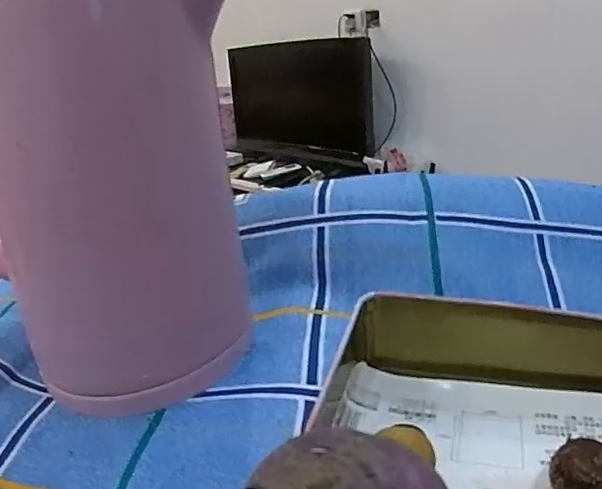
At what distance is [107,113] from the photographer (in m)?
0.196

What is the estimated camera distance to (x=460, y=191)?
35.9 cm

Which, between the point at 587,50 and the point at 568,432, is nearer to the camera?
the point at 568,432

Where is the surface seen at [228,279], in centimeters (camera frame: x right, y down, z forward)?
(-3.9, 1.8, 26.5)

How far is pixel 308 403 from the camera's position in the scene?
23.3cm

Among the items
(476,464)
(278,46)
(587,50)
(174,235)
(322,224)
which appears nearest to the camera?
(476,464)

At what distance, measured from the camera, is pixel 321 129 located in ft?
6.177

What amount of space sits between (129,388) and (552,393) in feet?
0.702

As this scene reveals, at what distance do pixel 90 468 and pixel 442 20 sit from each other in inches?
65.55

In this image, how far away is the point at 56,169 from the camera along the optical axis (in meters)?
0.198

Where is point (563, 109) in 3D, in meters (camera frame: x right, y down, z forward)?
(0.743, -0.443, 1.300)

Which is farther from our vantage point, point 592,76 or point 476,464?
point 592,76

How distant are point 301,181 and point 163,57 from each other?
160.7 cm

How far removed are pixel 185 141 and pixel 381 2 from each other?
66.68 inches

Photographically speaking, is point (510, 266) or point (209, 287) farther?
point (510, 266)

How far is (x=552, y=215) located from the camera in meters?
0.336

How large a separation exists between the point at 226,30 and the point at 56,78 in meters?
2.387

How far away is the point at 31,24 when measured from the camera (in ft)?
0.570

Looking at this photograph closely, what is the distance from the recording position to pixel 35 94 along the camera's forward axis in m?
0.185

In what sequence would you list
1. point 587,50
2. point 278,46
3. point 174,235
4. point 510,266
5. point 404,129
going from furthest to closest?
point 278,46 → point 404,129 → point 587,50 → point 510,266 → point 174,235

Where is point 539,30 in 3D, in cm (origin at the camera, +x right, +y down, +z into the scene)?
(66.6, -68.4, 127.6)

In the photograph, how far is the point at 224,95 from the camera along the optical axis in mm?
2325

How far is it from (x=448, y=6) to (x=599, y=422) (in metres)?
1.592
